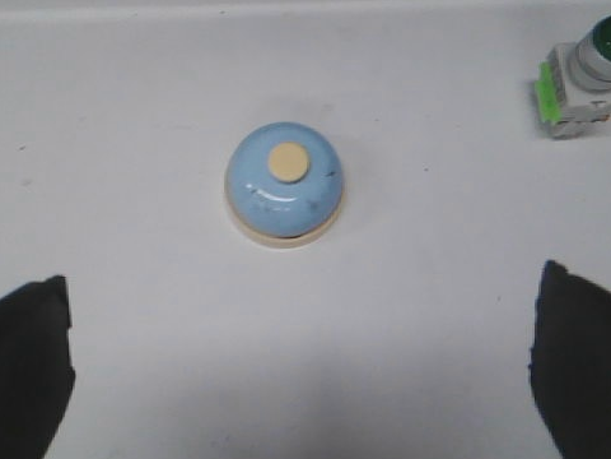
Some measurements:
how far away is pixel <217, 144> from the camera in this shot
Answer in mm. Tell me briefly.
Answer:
Pixel <217, 144> sits about 338 millimetres away.
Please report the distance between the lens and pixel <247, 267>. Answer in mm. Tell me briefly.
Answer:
Roughly 321 millimetres from the viewpoint.
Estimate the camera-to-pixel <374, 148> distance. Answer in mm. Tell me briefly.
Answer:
345 millimetres.
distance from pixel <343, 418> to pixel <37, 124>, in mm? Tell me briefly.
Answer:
approx 218 millimetres
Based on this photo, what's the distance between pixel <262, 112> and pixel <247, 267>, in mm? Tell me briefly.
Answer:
They're about 88 millimetres apart.
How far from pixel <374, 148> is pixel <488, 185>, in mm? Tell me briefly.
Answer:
Somewhere around 65 millimetres.
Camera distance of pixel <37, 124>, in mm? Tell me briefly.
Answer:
Its depth is about 331 millimetres.
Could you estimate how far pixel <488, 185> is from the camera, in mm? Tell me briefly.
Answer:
The depth is 344 millimetres.
